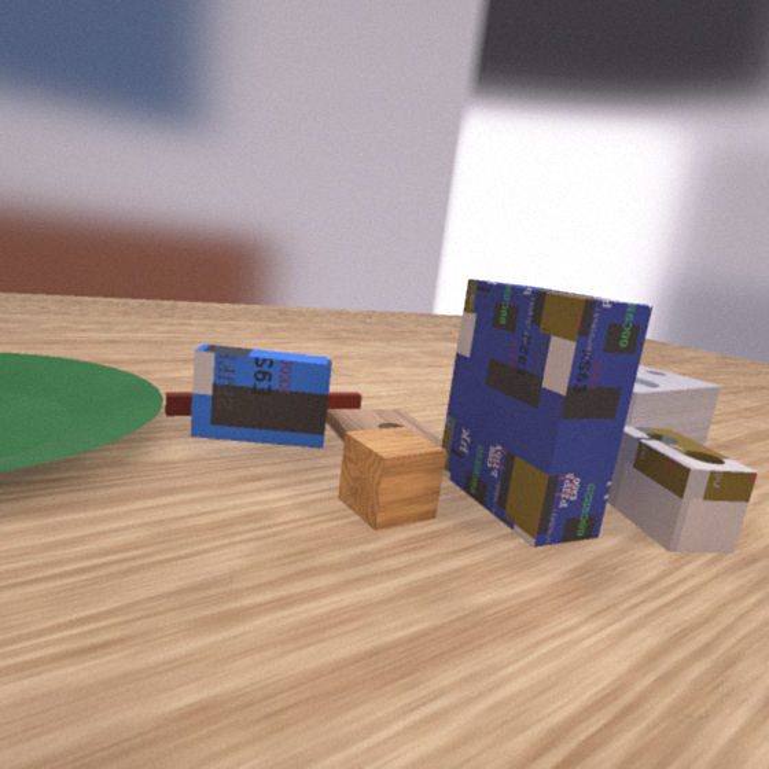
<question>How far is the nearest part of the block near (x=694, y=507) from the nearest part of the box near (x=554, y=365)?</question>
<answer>35 mm</answer>
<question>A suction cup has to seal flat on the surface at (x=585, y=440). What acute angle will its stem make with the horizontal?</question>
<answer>0°</answer>
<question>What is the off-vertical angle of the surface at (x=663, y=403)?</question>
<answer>0°</answer>
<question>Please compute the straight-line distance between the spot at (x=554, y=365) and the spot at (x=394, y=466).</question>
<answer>95 mm</answer>
